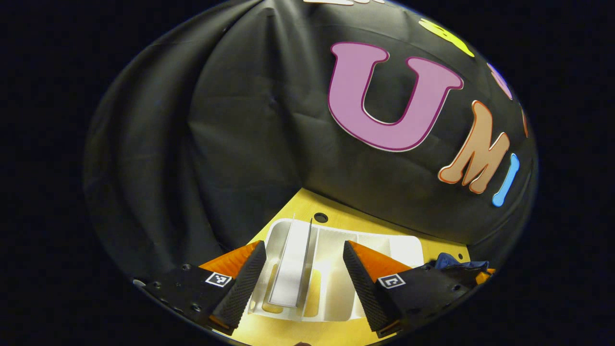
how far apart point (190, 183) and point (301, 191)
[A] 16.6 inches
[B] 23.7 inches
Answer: A
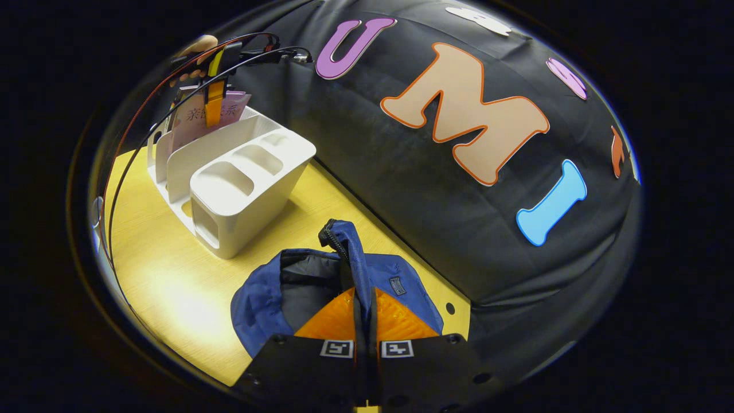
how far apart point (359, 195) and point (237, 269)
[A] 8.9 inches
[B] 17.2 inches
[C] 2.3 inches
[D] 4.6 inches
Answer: B
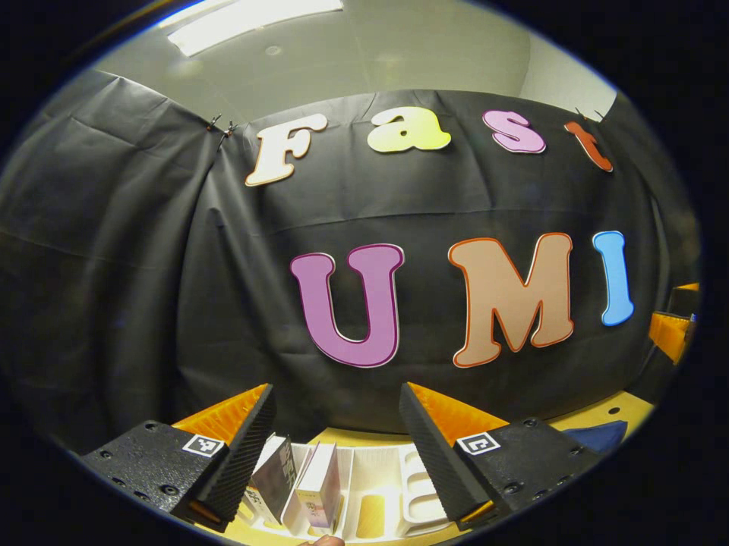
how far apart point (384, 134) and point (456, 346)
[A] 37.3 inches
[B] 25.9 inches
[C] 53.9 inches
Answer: B
